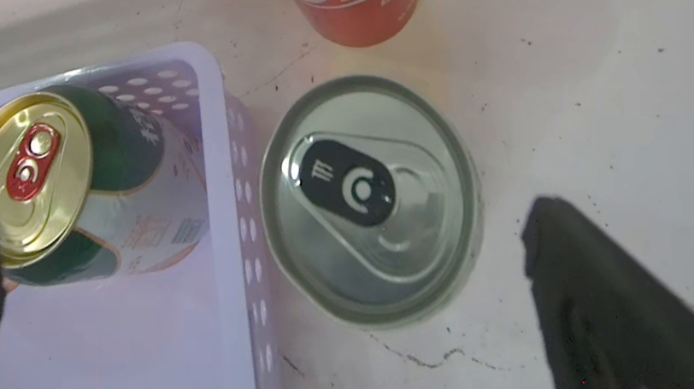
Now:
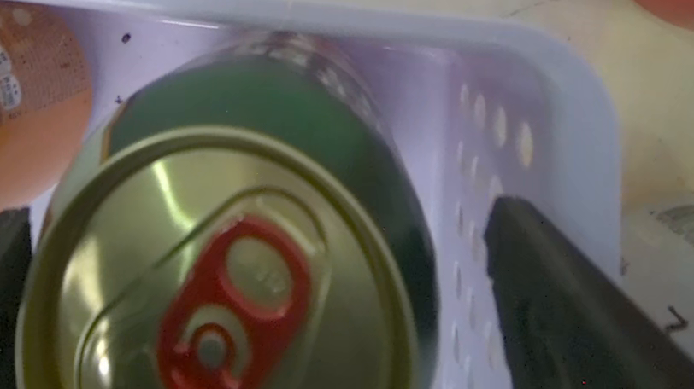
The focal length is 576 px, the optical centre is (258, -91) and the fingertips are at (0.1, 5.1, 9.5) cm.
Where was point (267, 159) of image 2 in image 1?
[46, 101]
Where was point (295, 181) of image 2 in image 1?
[54, 105]
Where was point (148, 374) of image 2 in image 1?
[5, 193]
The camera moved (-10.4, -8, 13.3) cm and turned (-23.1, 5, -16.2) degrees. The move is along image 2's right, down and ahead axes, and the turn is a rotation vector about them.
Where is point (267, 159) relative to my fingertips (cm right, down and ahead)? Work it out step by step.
In image 1: (46, 101)
Lens distortion: small
Without the rotation = (46, 101) rotated by (23.1, -5, 16.2) degrees = (-19, -206)
Parallax in y = -206 - 159 = -365 px
Pixels from centre = -206 - (-91) = -115 px
Depth = (focal length * move down - pixels from centre * move ahead) / parallax = (576 * (-8) - (-115) * 13.3) / (-365) = (-4608 - (-1529.5)) / (-365) = -3078.5 / (-365) = 8.4 cm
Right of the camera ~ 0.1 cm
Down from the camera ~ 3.4 cm
From the fingertips = (right, down, depth) - fingertips = (0.1, 3.4, 8.4) - (0.1, 5.1, 9.5) = (0.0, -1.7, -1.1) cm
Between the fingers? no
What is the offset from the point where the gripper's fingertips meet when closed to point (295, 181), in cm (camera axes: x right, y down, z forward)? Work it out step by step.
In image 1: (54, 105)
Lens distortion: small
Without the rotation = (54, 105) rotated by (23.1, -5, 16.2) degrees = (-11, -200)
Parallax in y = -200 - 181 = -381 px
Pixels from centre = -200 - (-91) = -109 px
Depth = (focal length * move down - pixels from centre * move ahead) / parallax = (576 * (-8) - (-109) * 13.3) / (-381) = (-4608 - (-1449.7)) / (-381) = -3158.3 / (-381) = 8.3 cm
Right of the camera ~ 0.5 cm
Down from the camera ~ 3.7 cm
From the fingertips = (right, down, depth) - fingertips = (0.5, 3.7, 8.3) - (0.1, 5.1, 9.5) = (0.4, -1.4, -1.2) cm
Between the fingers? maybe
